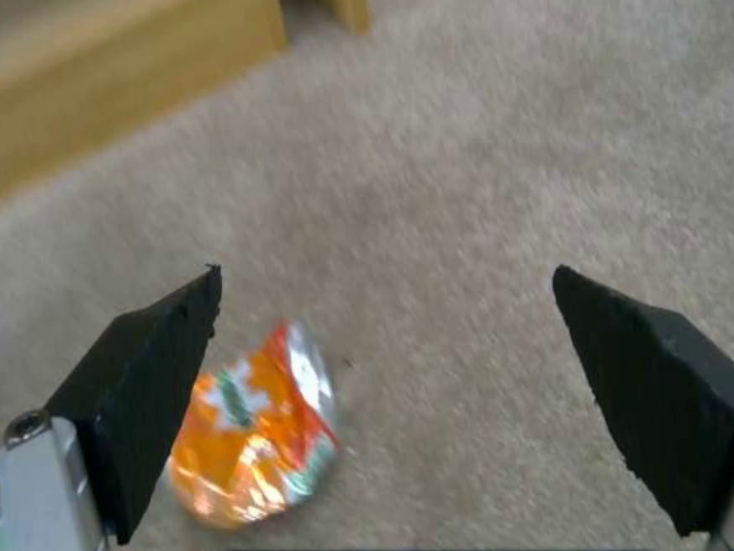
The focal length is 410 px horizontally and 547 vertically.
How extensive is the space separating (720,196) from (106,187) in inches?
22.89

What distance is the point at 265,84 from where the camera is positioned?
51.1cm

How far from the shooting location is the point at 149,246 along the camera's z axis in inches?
15.28

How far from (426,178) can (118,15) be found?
0.374 metres

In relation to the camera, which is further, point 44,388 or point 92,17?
point 92,17

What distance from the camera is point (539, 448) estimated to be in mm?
252

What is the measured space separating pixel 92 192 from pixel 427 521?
16.97 inches

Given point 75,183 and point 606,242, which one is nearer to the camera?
point 606,242

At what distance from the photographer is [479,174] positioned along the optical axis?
38.1 centimetres

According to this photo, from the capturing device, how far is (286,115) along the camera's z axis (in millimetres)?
470

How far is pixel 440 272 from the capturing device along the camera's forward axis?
0.329 meters

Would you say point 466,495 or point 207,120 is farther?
point 207,120

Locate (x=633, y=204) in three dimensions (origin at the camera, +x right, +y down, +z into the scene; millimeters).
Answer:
(219, -43, 339)

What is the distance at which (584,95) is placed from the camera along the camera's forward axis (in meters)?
0.422

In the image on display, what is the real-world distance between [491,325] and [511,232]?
0.074 meters

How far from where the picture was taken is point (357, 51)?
52.6cm

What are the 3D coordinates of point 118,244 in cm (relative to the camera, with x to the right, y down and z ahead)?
(-24.5, -2.3, 39.4)

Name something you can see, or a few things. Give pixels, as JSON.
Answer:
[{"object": "wrapper", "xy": [258, 426]}]
